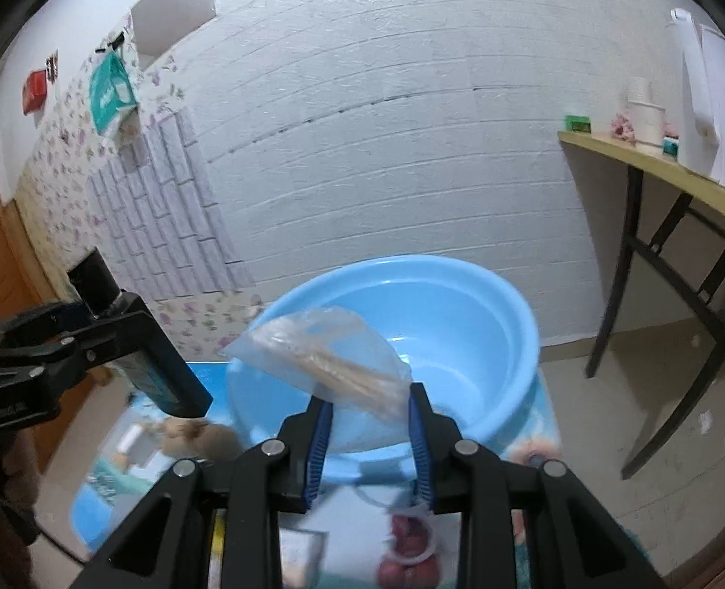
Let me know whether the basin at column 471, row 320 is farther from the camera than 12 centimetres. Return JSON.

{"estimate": true}

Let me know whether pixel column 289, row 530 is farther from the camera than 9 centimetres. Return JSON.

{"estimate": true}

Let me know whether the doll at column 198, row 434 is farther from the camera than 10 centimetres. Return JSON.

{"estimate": true}

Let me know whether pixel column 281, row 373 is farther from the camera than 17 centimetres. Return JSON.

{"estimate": false}

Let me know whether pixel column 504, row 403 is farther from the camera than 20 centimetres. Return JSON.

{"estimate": false}

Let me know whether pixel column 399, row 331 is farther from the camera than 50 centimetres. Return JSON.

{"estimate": false}

